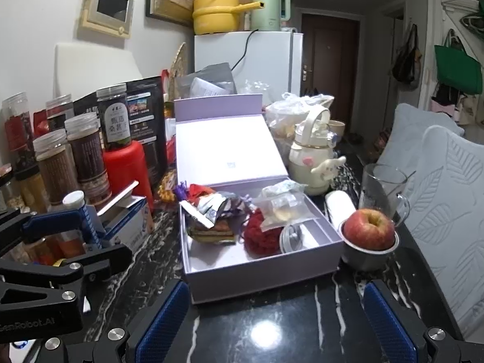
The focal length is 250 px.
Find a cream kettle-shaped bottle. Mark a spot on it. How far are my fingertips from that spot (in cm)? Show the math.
Where the fingertips would meet: at (278, 280), depth ≈ 12.9 cm
Cream kettle-shaped bottle: at (312, 163), depth ≈ 50.7 cm
Ahead = object depth - fingertip depth = 50.7 - 12.9 = 37.8 cm
Right of the fingertips ≈ 7.3 cm
Down from the fingertips ≈ -13.4 cm
Total distance = √(ahead² + right² + down²) = √(37.8² + 7.3² + (-13.4)²) = 40.8 cm
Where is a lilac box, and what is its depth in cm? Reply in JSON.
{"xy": [226, 149], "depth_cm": 53.0}
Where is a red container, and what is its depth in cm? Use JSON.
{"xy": [126, 163], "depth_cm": 38.8}
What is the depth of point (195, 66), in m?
1.009
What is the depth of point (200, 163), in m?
0.495
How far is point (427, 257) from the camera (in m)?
0.491
